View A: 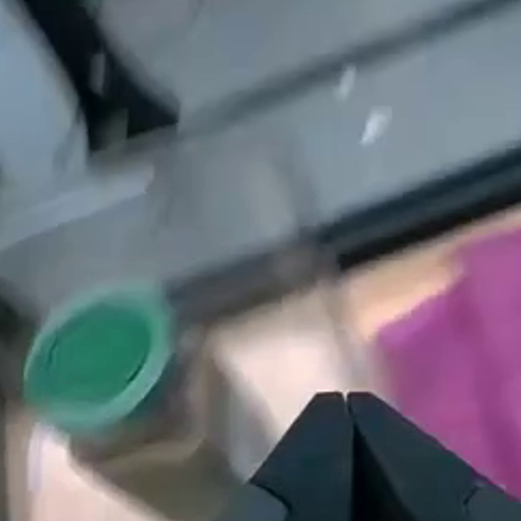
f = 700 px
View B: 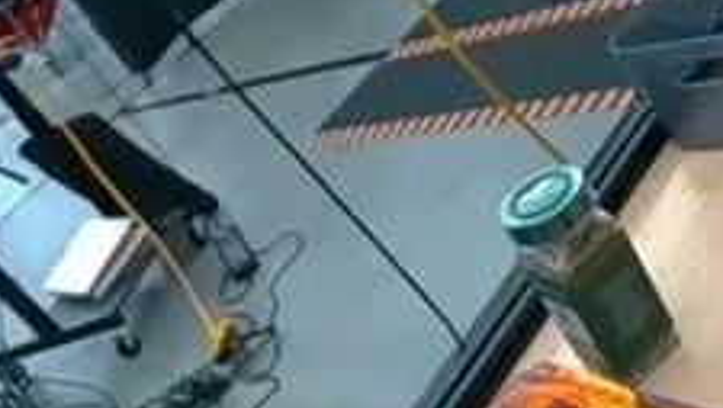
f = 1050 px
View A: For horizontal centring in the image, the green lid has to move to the right.
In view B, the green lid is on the right.
